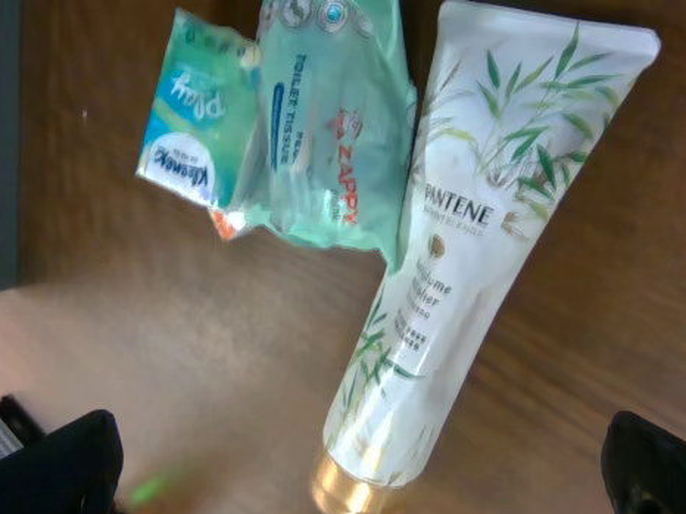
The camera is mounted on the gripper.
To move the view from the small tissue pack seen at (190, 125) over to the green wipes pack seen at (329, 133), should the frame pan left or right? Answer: Right.
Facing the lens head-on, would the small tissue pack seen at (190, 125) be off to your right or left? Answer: Right.
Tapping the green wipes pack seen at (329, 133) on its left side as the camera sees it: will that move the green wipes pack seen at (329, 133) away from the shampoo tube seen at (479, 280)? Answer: No.
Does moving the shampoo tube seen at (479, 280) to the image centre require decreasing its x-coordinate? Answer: Yes.
